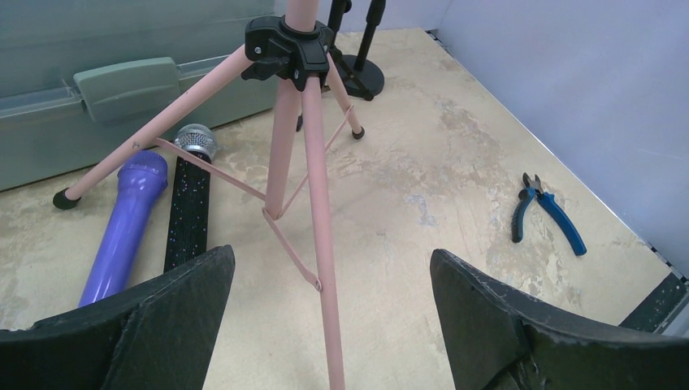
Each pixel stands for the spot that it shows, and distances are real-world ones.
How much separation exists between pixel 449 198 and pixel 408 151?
0.337 ft

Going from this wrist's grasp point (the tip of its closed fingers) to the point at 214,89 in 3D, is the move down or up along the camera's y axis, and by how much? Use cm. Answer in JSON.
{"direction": "up", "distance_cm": 10.4}

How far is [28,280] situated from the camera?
1.081 ft

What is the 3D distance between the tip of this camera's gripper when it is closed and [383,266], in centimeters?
30.0

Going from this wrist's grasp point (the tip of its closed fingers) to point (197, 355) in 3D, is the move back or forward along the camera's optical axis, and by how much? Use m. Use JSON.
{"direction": "back", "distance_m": 0.036}

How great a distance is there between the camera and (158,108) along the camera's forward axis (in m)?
0.394

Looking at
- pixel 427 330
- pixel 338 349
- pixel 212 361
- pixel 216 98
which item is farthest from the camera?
pixel 216 98

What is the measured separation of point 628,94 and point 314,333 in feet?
2.132

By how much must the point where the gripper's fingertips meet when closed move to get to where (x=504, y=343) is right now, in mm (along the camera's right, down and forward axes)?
(43, 9, -69)

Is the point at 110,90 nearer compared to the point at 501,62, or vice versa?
the point at 110,90

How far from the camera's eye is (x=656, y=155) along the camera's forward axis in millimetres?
586

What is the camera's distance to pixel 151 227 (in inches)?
15.38

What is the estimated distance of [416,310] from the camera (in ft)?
1.356

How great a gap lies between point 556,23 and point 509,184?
340mm

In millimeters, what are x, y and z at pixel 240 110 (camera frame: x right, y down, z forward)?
(-153, -123, 497)

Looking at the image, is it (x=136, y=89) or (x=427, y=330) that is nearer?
(x=136, y=89)

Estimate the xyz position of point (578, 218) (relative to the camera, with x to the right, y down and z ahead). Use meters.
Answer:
(0.384, 0.036, 0.583)

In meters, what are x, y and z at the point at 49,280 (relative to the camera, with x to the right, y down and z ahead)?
(-0.288, 0.081, 0.334)

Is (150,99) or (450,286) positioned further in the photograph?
(150,99)

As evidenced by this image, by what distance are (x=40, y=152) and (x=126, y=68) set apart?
0.420 feet

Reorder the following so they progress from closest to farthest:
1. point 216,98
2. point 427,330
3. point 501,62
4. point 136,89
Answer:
point 136,89
point 427,330
point 216,98
point 501,62

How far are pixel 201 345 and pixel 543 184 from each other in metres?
0.636

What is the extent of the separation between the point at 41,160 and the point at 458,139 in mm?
585

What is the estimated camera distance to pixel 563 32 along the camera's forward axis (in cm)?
65.5

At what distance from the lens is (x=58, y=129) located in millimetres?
342

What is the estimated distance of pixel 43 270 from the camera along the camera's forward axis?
0.338 m

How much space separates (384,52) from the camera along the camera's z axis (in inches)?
29.14
